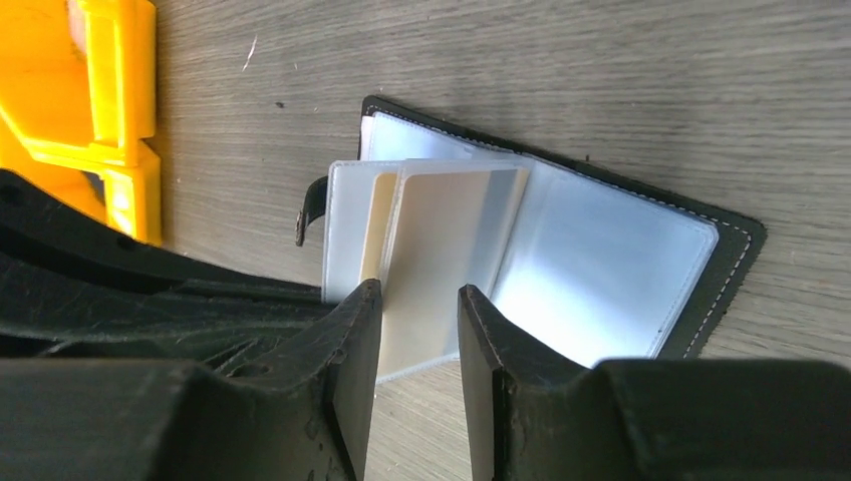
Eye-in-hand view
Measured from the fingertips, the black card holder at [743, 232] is 10.0 centimeters away.
